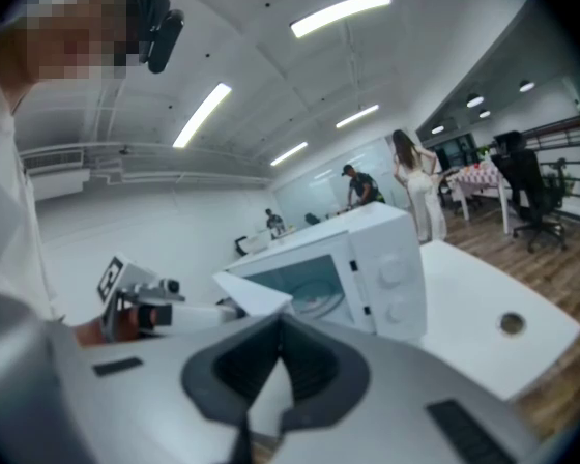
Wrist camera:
- more remote of the spot at <308, 110> and the spot at <151, 227>: spot at <308, 110>
- distance between the spot at <202, 290> and the spot at <308, 110> (m): 5.29
- the spot at <267, 190> to the spot at <202, 290> depth separation (m): 3.22
- the spot at <151, 227> ↔ the spot at <169, 114> distance (m): 2.12
